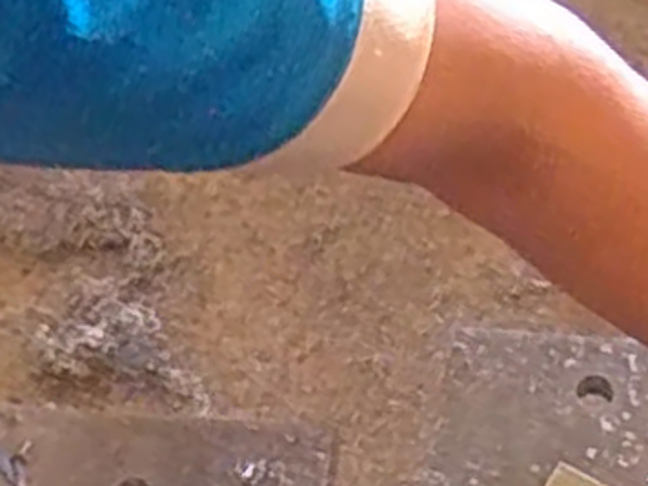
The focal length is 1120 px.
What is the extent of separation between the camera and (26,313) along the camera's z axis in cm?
182.3

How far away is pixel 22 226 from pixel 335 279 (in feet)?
1.736

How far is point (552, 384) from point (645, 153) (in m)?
0.413

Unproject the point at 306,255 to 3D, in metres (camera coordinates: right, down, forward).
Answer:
(-0.025, 0.022, 1.819)

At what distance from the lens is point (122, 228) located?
1.879 m

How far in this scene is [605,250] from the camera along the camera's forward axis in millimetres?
375

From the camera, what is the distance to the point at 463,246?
1.772 metres

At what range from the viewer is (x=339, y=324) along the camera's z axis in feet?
5.691

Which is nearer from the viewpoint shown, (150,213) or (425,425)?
(425,425)

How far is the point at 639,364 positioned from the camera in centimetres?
73.9

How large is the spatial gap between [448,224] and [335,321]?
239 mm

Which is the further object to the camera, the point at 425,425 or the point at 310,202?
the point at 310,202

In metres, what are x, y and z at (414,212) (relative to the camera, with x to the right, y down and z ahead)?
(0.146, -0.048, 1.810)

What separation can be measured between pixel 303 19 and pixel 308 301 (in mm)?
1498

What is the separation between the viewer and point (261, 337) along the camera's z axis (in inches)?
68.79

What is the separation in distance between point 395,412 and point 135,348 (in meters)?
0.405

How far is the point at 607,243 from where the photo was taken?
14.68 inches

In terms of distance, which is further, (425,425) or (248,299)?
(248,299)

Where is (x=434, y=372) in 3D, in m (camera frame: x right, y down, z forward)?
(0.162, 0.190, 1.635)

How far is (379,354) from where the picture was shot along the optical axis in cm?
169.2

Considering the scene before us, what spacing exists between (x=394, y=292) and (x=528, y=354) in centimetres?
98.8
